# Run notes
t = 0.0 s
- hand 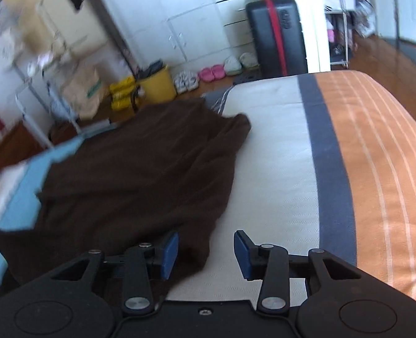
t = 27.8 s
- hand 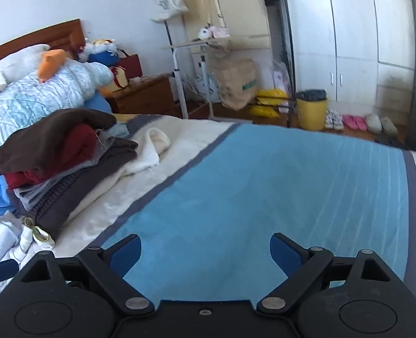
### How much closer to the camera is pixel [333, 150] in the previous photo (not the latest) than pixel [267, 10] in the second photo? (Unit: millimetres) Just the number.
1238

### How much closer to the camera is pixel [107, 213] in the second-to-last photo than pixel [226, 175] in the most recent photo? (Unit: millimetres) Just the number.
216

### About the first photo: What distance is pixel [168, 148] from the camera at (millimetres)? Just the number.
343

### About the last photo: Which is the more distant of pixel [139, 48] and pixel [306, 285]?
pixel [139, 48]

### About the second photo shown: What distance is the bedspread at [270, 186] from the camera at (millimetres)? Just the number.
439

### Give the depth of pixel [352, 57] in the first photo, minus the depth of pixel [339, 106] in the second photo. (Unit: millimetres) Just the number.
-358

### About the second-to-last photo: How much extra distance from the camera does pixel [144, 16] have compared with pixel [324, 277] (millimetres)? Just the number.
1303

